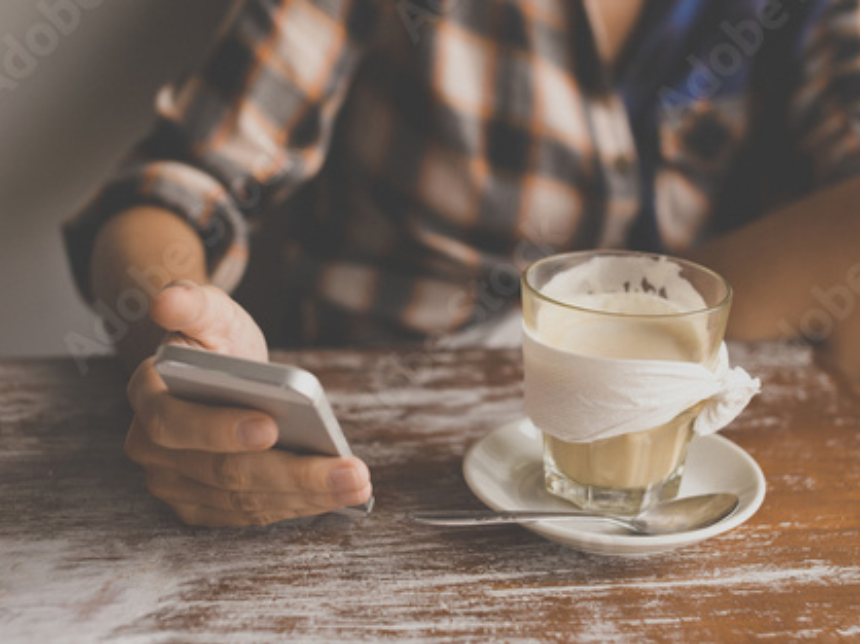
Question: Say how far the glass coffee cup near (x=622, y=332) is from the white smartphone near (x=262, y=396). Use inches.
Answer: Roughly 5.7 in.

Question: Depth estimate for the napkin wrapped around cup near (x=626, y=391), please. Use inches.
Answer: Roughly 19.8 in from the viewpoint.

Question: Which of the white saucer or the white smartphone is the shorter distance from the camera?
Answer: Should be the white smartphone.

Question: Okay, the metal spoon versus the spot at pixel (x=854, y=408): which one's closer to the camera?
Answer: The metal spoon, by the look of it.

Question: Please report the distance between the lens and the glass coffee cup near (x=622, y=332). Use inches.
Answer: Roughly 20.3 in.

